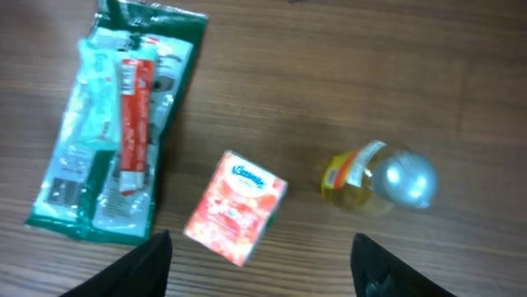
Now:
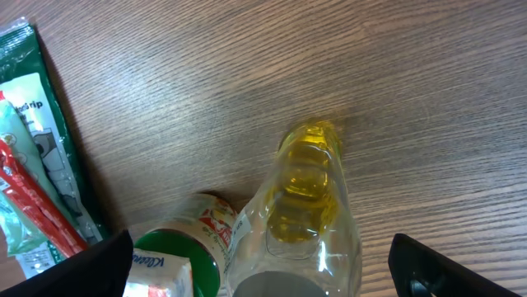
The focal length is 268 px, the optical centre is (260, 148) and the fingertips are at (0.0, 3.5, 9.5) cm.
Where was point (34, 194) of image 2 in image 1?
[145, 109]
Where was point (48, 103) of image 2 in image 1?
[186, 63]
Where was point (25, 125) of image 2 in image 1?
[157, 66]
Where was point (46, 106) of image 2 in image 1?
[183, 64]
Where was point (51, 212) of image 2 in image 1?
[144, 127]
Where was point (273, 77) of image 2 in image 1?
[340, 123]
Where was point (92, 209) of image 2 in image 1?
[162, 145]
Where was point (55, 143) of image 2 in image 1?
[172, 88]
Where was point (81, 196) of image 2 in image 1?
[162, 131]
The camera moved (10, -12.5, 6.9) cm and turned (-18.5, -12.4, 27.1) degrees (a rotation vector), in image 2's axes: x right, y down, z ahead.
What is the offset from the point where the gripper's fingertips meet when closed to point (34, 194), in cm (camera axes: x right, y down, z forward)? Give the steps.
Same point in image 1: (145, 109)
Lens distortion: small
Corrected for the turn = (145, 109) rotated by (18.5, 12.4, -27.1) degrees = (177, 69)
Parallax in x = 177 − 34 = 143 px
Pixels from centre = 177 − 260 = -83 px
Depth = (focal length × move right − pixels from centre × move ahead) / parallax = (268 × 10 − (-83) × 6.9) / 143 = (2680 − (-572.7)) / 143 = 3252.7 / 143 = 22.7 cm
Right of the camera ≈ -19.5 cm
Down from the camera ≈ 4.0 cm
From the fingertips = (right, down, depth) − fingertips = (-19.5, 4.0, 22.7) − (0.0, 3.5, 9.5) = (-19.5, 0.5, 13.2) cm
If I closed now, would that point be between the fingertips? no
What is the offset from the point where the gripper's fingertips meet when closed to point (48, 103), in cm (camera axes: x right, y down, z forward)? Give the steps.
Same point in image 1: (186, 63)
Lens distortion: small
Corrected for the turn = (186, 63) rotated by (18.5, 12.4, -27.1) degrees = (184, 1)
Parallax in x = 184 − 48 = 136 px
Pixels from centre = 184 − 260 = -76 px
Depth = (focal length × move right − pixels from centre × move ahead) / parallax = (268 × 10 − (-76) × 6.9) / 136 = (2680 − (-524.4)) / 136 = 3204.4 / 136 = 23.6 cm
Right of the camera ≈ -19.0 cm
Down from the camera ≈ -4.0 cm
From the fingertips = (right, down, depth) − fingertips = (-19.0, -4.0, 23.6) − (0.0, 3.5, 9.5) = (-19.0, -7.5, 14.1) cm
If I closed now, would that point be between the fingertips? no
